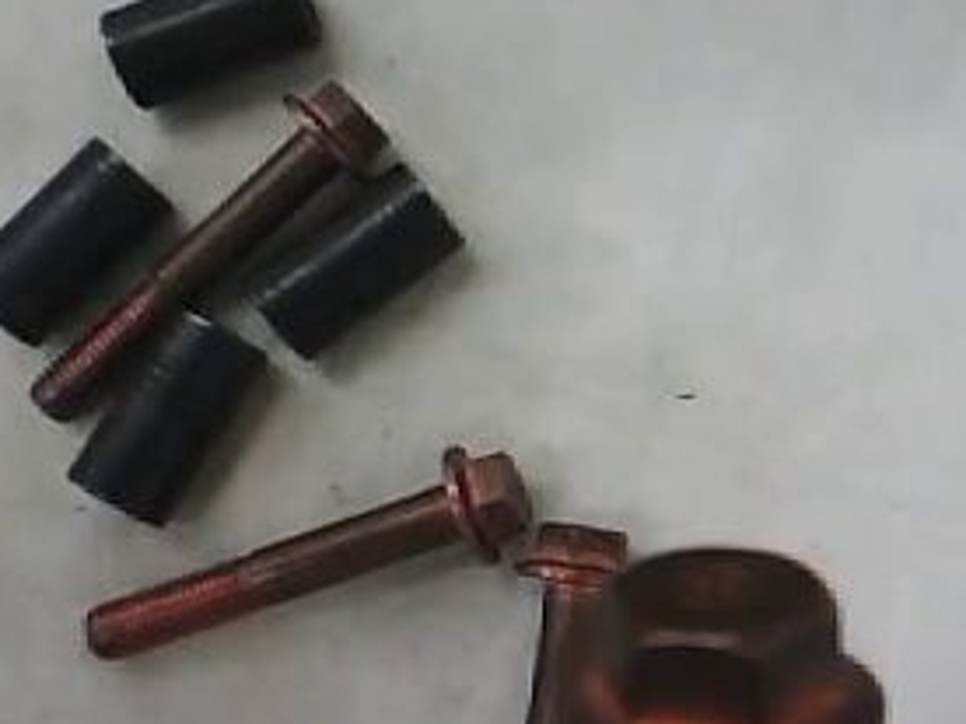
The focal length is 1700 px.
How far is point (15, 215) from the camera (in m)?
0.284
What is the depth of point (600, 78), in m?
0.296
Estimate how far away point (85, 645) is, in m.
0.280
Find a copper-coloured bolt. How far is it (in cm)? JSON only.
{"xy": [330, 145], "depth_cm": 28.2}
